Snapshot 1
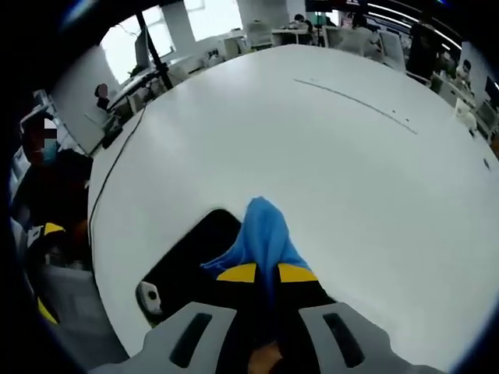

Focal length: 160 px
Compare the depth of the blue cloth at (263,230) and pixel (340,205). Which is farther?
Pixel (340,205) is the farther one.
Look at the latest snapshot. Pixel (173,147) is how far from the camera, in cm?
Somewhere near 24.3 centimetres.
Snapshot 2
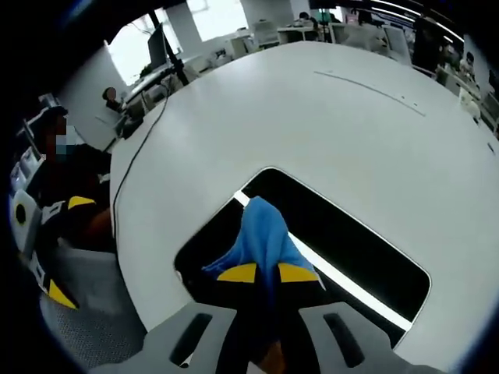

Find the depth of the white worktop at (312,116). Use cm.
21.9 centimetres or so.
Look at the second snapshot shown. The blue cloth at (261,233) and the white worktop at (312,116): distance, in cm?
Best guess: 19.3 centimetres.
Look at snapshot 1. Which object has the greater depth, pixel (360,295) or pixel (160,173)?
Pixel (160,173), it's more distant.
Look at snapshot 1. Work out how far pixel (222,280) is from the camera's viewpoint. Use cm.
Roughly 8.2 centimetres from the viewpoint.
